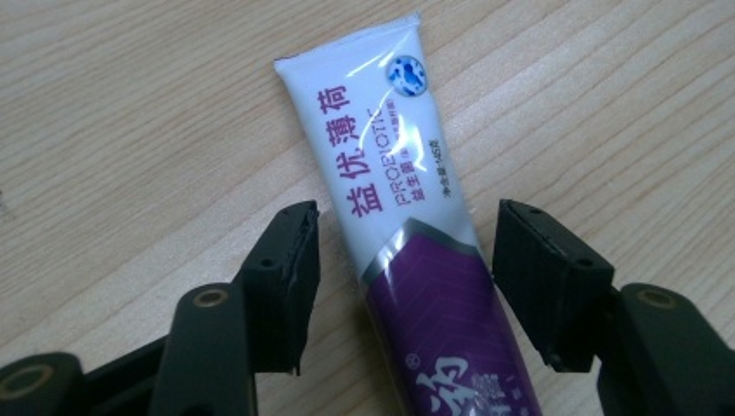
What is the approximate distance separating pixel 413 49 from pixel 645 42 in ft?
0.261

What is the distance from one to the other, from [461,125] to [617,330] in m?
0.074

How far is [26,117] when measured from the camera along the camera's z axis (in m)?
0.121

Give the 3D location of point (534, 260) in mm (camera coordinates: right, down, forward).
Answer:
(34, 11, 76)

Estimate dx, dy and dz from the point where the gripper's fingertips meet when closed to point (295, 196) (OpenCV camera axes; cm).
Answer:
(-3.2, -1.1, 0.3)

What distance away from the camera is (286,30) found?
0.407 feet

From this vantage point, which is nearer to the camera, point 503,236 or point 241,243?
point 503,236

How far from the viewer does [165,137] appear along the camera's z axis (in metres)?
0.120

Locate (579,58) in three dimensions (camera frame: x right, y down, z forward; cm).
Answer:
(6.9, -4.9, 12.1)

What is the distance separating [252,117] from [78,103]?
5.7 centimetres

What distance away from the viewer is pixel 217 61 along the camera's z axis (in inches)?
4.84

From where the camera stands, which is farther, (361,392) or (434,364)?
(361,392)

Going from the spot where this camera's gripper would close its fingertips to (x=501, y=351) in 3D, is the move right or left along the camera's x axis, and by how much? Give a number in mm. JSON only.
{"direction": "right", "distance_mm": 23}

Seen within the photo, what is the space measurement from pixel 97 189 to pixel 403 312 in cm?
10.2

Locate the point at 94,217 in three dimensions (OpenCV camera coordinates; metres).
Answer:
(-0.085, 0.003, 0.117)

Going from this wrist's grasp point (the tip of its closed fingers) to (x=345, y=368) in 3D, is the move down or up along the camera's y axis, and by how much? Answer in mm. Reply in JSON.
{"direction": "down", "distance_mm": 39}

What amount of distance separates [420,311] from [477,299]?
0.015m

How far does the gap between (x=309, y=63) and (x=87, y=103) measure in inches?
3.00

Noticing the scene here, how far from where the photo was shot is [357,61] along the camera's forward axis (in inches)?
4.15

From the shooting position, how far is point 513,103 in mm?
120

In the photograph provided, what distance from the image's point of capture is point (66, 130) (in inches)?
4.74

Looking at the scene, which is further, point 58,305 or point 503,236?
point 58,305

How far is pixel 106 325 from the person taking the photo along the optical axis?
0.112 metres

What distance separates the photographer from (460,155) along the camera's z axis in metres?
0.118

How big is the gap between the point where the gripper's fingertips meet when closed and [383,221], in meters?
0.021
